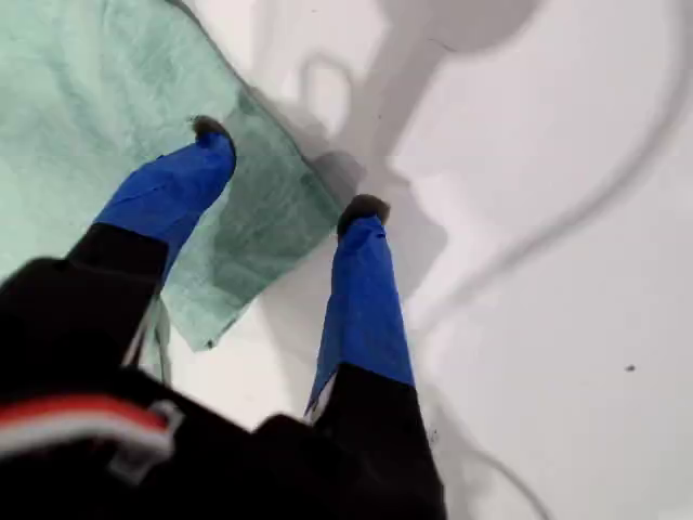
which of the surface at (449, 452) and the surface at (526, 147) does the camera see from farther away The surface at (449, 452).
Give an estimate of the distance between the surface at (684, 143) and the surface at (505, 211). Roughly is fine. About 6 centimeters.
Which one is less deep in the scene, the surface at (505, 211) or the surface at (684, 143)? The surface at (684, 143).
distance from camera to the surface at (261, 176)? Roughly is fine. About 24 centimeters.
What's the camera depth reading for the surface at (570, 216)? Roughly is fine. About 20 centimeters.
